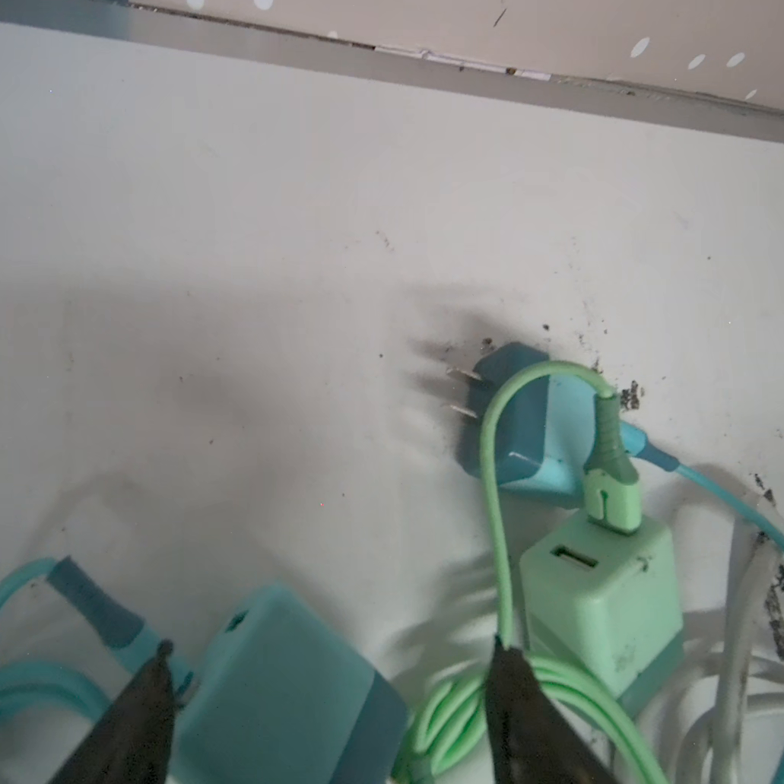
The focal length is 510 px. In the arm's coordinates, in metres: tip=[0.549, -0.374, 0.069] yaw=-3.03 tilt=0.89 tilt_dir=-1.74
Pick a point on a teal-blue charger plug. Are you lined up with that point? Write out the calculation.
Teal-blue charger plug: at (545, 430)
Where the gripper would land if lowered vertically: (294, 668)
Offset right in the picture ≈ 0.080 m
Offset up in the picture ≈ 0.058 m
Picture right, in the arm's axes = (cos(yaw), sin(yaw)) = (cos(-3.03), sin(-3.03)) = (-0.994, -0.111)
Picture up, in the arm's axes = (-sin(yaw), cos(yaw)) = (0.111, -0.994)
Move = offset right * picture right + offset up * picture up = 0.080 * (-0.994, -0.111) + 0.058 * (0.111, -0.994) = (-0.073, -0.067) m
New position = tip + move = (0.549, -0.374) + (-0.073, -0.067) = (0.476, -0.441) m
Length of the move = sqrt((-0.073)^2 + (-0.067)^2) = 0.099 m
Lined up (within 0.02 m)? 0.099 >= 0.02, so no
